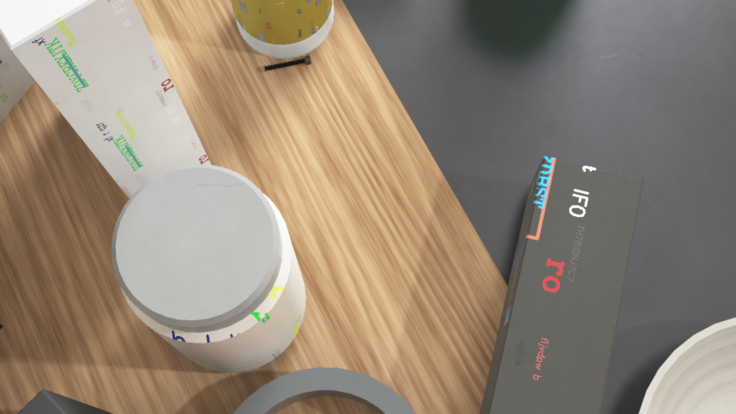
> Which of the two, the jar at column 210, row 267 or the spot at column 292, row 386, is further from the camera?
spot at column 292, row 386
> What's the spatial distance between the jar at column 210, row 267 and the bolt at column 289, row 63, in mm? Leave out the unit.
165
> How far from the camera would you say the spot at column 577, row 225 is, in mm? Leave out the unit.
412
